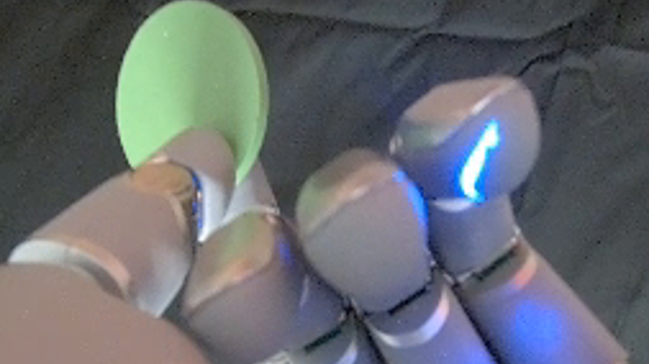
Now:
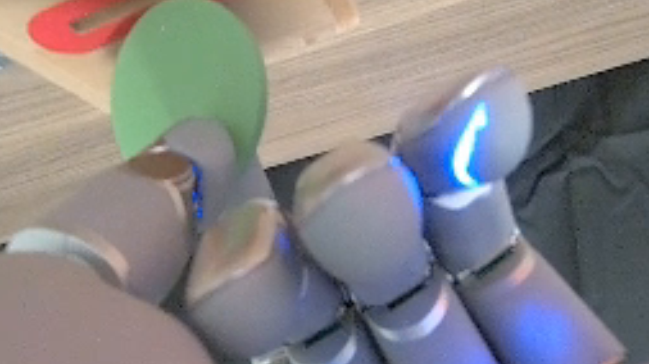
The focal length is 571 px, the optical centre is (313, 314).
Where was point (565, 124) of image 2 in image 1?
[574, 19]
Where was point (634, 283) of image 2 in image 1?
[578, 199]
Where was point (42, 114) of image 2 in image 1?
out of view
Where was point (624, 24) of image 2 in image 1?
out of view
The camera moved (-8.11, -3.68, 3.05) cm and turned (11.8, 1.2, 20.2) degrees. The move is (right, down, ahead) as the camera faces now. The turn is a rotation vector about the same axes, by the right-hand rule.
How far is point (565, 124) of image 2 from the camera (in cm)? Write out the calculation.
Match in image 1: (574, 19)
Lens distortion: small, but non-square pixels can throw off triangulation
Depth by eye ≈ 48.8 cm
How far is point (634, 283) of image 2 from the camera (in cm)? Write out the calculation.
Match in image 1: (578, 199)
Lens distortion: small, but non-square pixels can throw off triangulation
Depth by eye ≈ 48.1 cm
